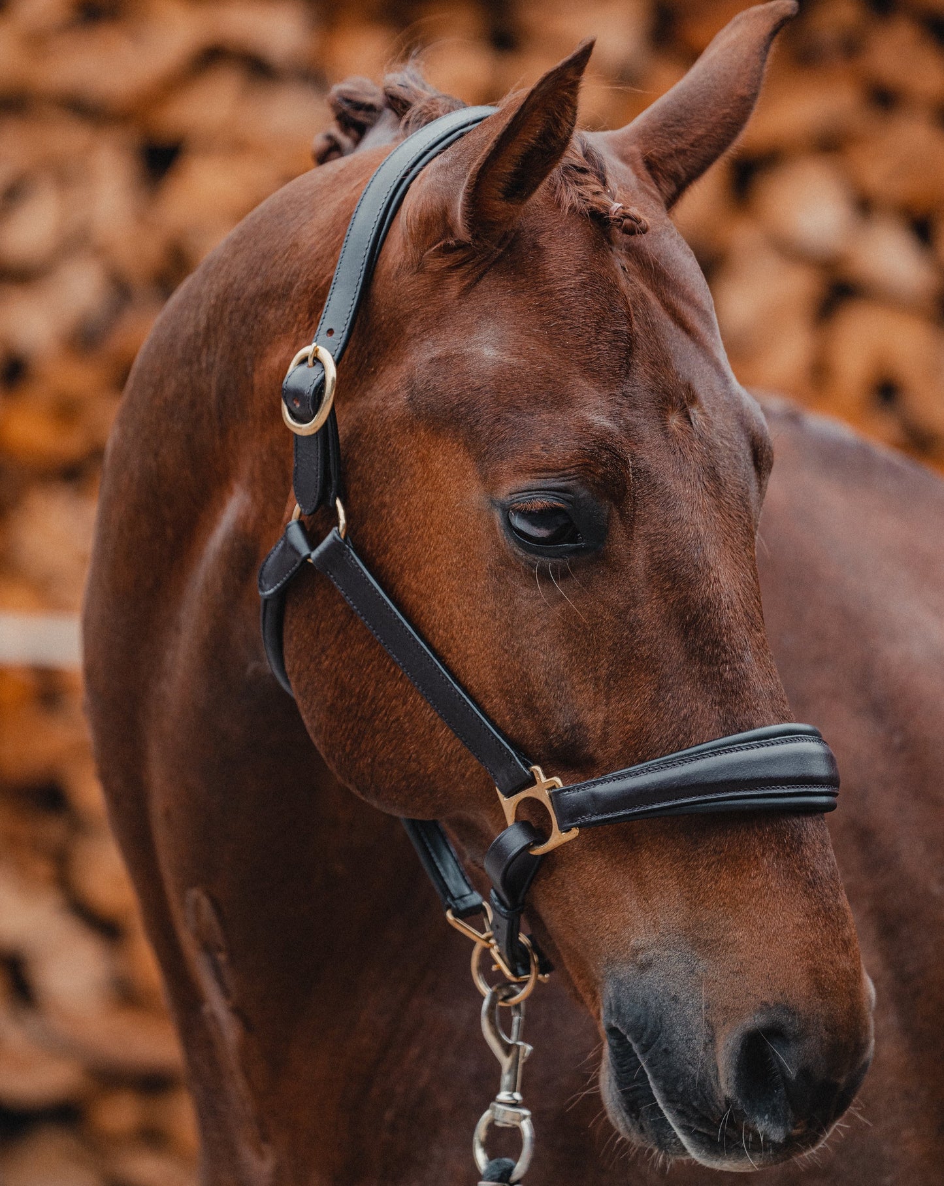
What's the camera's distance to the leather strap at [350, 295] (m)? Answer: 1.023 metres
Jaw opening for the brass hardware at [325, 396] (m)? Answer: 0.031 metres
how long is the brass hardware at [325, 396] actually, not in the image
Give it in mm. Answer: 54 millimetres
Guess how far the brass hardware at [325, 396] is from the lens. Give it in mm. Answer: 1007 millimetres
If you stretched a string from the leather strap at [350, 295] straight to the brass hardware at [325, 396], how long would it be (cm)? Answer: 6.6 centimetres
